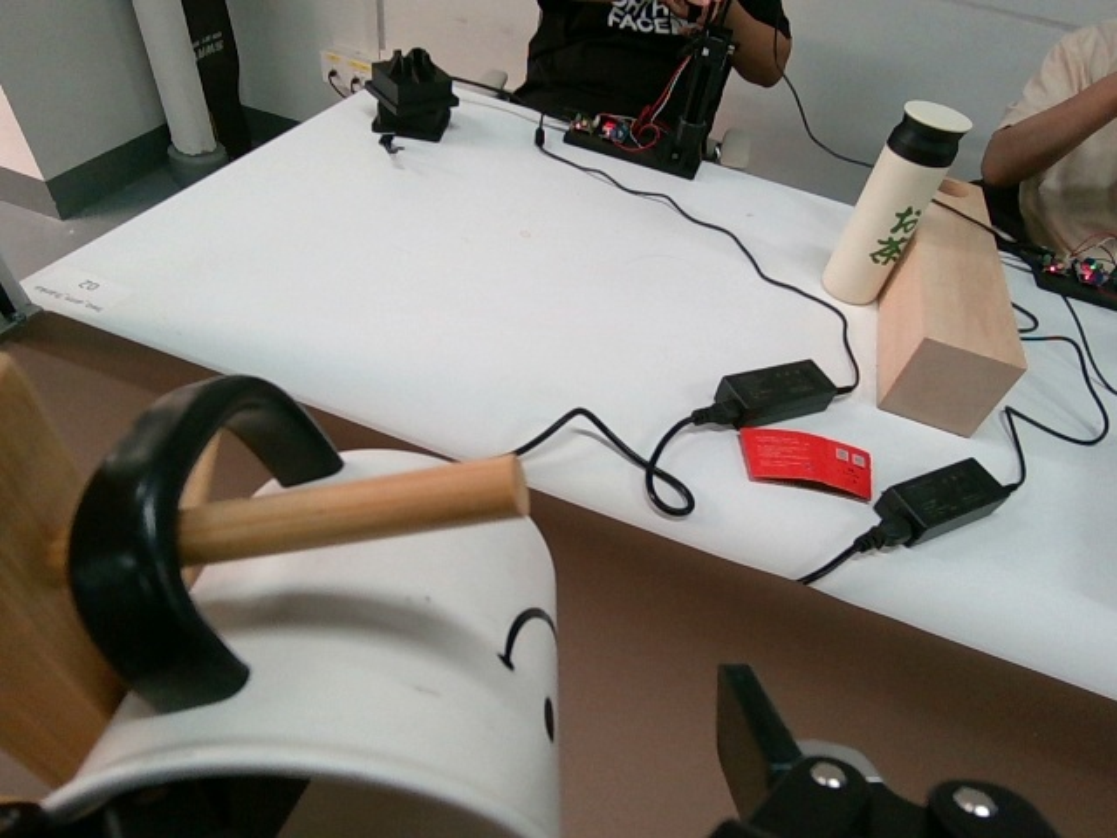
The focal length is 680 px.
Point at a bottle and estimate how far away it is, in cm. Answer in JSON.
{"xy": [892, 205], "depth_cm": 70.2}
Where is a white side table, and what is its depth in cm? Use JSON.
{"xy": [435, 297], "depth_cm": 67.3}
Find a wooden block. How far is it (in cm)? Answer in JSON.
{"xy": [945, 332], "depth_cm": 60.6}
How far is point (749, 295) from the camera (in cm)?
76.1
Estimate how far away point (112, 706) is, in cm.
12.8
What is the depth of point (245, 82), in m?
2.083
